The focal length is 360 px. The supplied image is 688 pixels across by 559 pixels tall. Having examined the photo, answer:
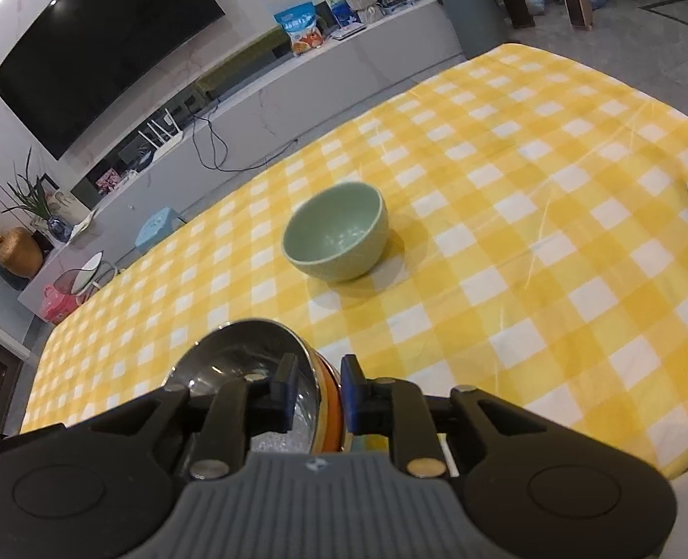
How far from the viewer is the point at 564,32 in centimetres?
117.0

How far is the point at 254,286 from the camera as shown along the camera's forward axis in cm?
38.7

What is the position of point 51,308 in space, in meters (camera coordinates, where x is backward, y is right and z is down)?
(-1.610, -1.656, 0.176)

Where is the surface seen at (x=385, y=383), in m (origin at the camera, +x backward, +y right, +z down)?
(-0.099, 0.012, 0.028)

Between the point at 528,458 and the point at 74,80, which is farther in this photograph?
the point at 74,80

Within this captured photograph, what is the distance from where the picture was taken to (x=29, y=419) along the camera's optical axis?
478 mm

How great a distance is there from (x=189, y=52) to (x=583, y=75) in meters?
1.688

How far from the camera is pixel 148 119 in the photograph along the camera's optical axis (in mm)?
1541

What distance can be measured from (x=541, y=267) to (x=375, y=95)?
4.939ft

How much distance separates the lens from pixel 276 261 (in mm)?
396

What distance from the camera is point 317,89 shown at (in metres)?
1.456

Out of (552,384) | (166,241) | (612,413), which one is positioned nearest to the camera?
(612,413)

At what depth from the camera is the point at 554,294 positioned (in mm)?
226

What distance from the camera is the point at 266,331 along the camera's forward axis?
0.175 m

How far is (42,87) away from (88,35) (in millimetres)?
370

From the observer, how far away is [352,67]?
1.413 meters

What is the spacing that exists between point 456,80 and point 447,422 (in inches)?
20.60

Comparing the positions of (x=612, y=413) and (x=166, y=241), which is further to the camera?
(x=166, y=241)

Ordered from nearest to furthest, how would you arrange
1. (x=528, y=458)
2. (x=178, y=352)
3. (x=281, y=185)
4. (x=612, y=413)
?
1. (x=528, y=458)
2. (x=612, y=413)
3. (x=178, y=352)
4. (x=281, y=185)

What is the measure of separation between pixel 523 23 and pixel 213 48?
1.517 metres

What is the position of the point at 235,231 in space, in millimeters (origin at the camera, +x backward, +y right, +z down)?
(-479, -145, -65)

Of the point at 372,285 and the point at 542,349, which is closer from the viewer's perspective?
the point at 542,349

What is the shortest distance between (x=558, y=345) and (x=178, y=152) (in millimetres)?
1694
